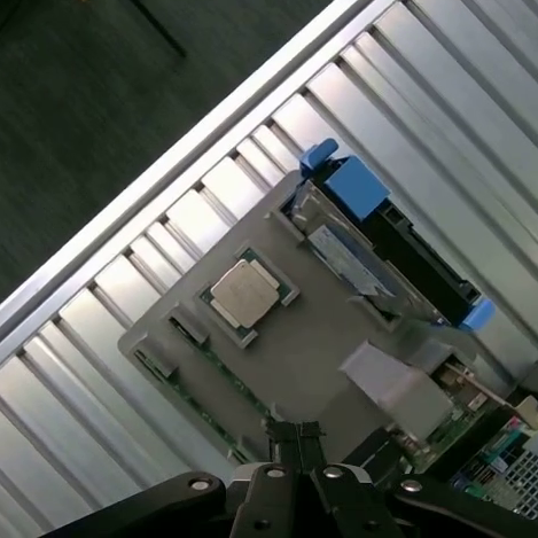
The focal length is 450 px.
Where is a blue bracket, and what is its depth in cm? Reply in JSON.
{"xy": [355, 188], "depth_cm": 21.6}
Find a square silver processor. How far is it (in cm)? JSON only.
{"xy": [246, 296], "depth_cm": 35.0}
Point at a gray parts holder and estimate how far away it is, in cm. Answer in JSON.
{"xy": [309, 355], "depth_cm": 36.3}
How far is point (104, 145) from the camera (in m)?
1.219
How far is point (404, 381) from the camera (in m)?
0.233
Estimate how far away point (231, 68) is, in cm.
124.0
